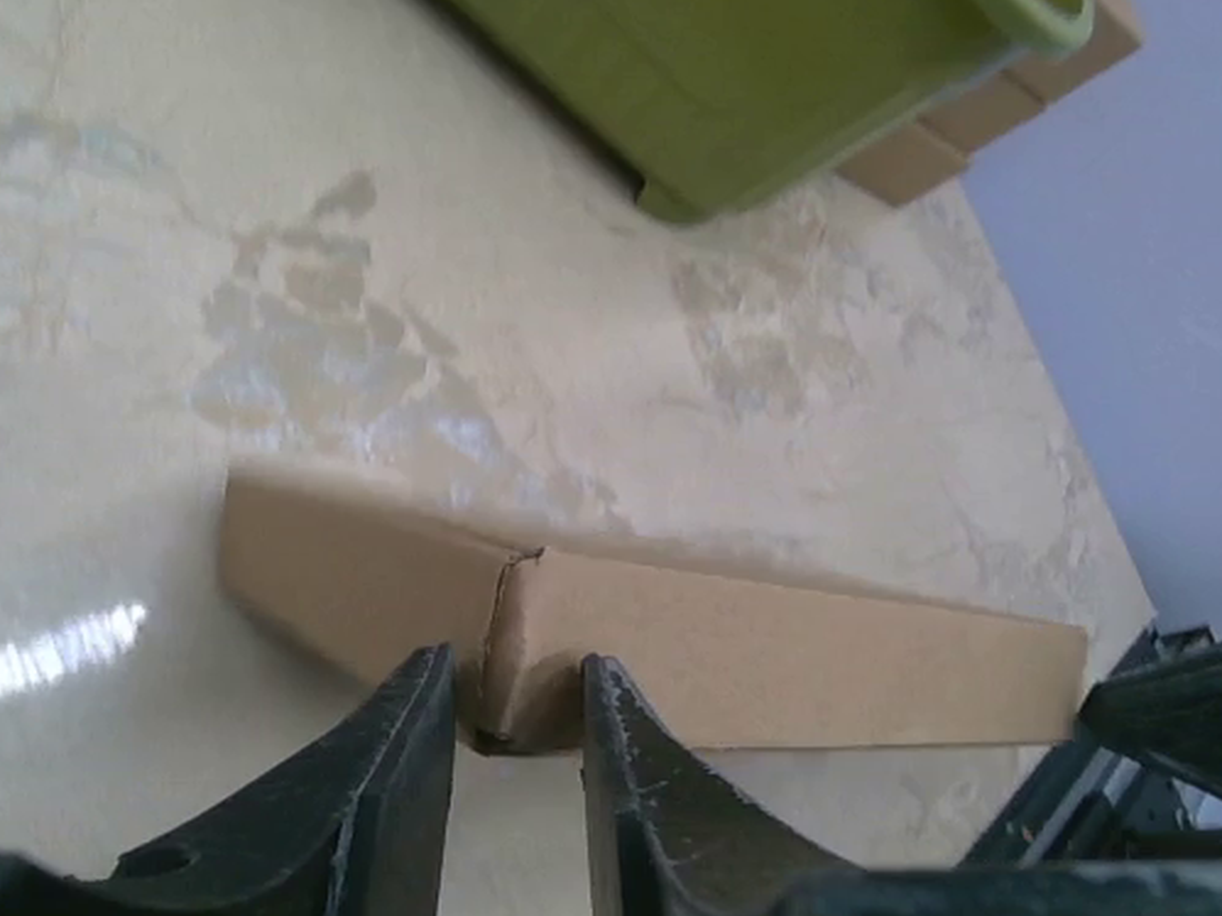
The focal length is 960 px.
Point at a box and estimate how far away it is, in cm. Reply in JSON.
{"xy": [799, 642], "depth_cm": 18.7}
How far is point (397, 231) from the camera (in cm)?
32.7
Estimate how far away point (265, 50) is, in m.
0.32
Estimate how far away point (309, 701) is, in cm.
25.4
